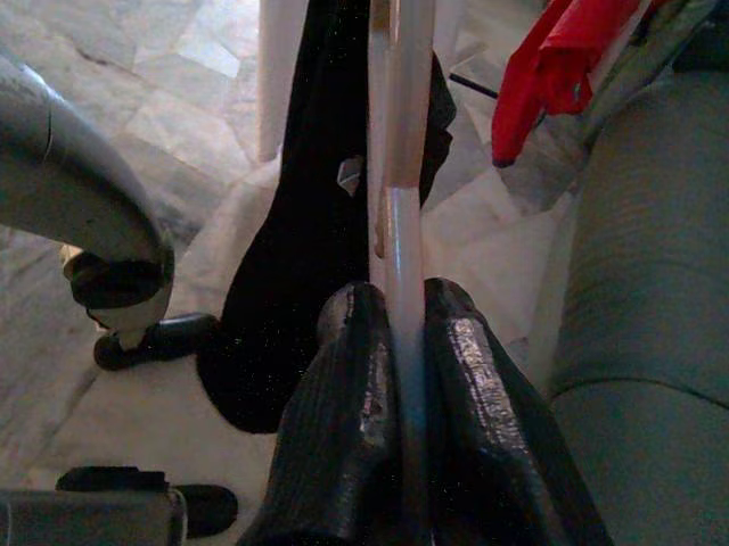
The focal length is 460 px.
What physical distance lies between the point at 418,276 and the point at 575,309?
0.546 m

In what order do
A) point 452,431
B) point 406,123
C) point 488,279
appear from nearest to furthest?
point 452,431, point 406,123, point 488,279

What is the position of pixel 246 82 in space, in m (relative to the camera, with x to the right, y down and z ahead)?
(-0.265, -0.435, 1.057)

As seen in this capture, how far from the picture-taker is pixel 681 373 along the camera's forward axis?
16.56 inches

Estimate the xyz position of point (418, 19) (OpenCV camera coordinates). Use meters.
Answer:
(0.010, -0.042, 0.077)

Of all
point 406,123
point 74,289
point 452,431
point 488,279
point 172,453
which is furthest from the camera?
point 488,279

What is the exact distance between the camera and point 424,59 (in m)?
0.079

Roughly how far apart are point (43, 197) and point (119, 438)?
47.2cm

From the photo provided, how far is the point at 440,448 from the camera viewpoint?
65 millimetres

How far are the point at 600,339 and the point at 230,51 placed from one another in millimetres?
1026

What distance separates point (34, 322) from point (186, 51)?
27.59 inches

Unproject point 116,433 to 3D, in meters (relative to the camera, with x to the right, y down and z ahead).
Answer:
(-0.350, 0.235, 0.654)

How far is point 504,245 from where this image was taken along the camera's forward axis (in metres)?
0.960

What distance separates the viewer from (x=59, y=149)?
11.50 inches

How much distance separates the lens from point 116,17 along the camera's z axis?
108.2cm

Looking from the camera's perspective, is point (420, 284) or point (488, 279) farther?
point (488, 279)

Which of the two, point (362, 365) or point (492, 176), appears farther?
point (492, 176)

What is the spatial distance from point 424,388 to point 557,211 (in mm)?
1062

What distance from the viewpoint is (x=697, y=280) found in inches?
18.75

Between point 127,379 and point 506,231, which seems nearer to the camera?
point 127,379

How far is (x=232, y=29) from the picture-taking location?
44.65 inches

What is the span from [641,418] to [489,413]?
43.7cm

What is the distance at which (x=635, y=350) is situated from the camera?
0.451 m
